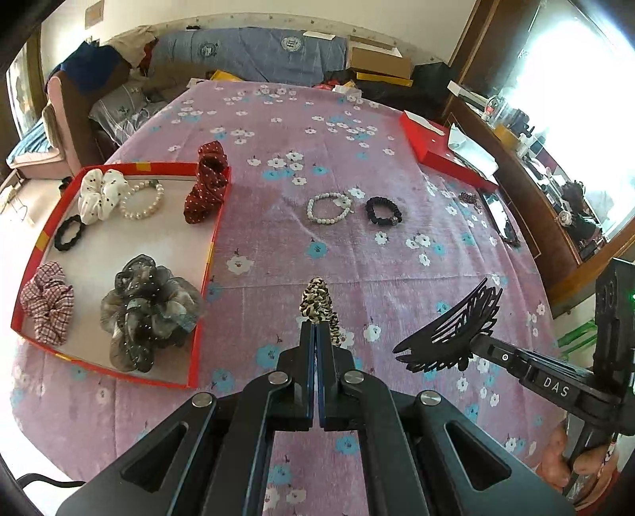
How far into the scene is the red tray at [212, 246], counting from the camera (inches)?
The red tray at [212, 246] has a depth from the camera of 8.8 inches.

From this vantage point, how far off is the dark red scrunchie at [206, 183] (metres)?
The dark red scrunchie at [206, 183] has a depth from the camera of 0.224 metres.

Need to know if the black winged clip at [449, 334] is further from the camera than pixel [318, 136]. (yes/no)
no

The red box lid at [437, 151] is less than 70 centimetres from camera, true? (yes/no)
yes

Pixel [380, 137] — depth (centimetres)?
The range from the camera to pixel [380, 137] is 47.9 centimetres.

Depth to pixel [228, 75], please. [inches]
The distance from the camera to pixel [228, 75] is 43.2 inches.

